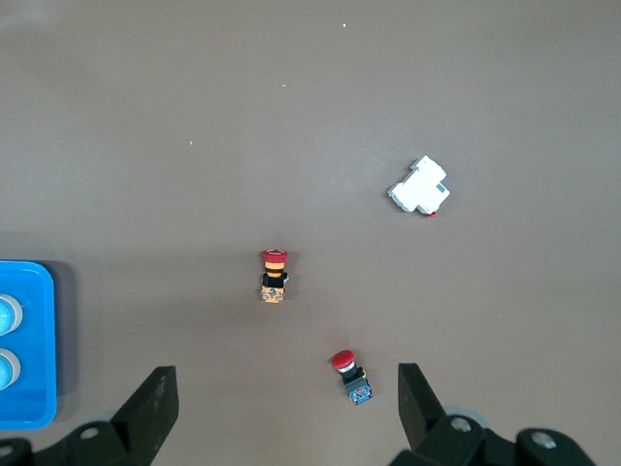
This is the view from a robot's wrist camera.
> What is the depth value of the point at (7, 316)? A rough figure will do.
55 cm
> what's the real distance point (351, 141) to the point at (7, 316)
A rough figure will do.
58 cm
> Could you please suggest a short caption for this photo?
Small toys on a grey surface
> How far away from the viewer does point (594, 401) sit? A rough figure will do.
62 cm
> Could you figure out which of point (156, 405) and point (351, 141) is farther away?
Point (351, 141)
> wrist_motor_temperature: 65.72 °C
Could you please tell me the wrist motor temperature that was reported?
The reported wrist motor temperature is 65.72 °C.
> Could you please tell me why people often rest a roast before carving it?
Resting a roast helps it hold on to its juices, so less runs out when it is carved.
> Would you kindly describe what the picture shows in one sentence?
A plain grey surface holds two small figure-like toys with red tops and a white object, with a blue tray at the left edge and black gripper fingers at the bottom.
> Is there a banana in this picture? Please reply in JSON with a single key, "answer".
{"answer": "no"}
